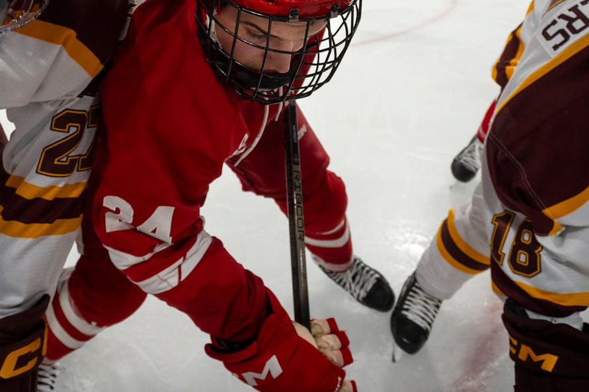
The camera's distance to the ice skate @ 413,316 comes out to 1321 mm.
The camera's distance to the red wisconsin jersey @ 199,140 comes out to 881 mm.
The camera's distance to the red hockey glove @ 292,362 comes out to 950 mm.
The camera's distance to the point at 135,188 comes out to 872 mm.
The camera's distance to the point at 478,302 comes out to 1441 mm.
The camera's distance to the point at 137,39 comes out to 897 mm.
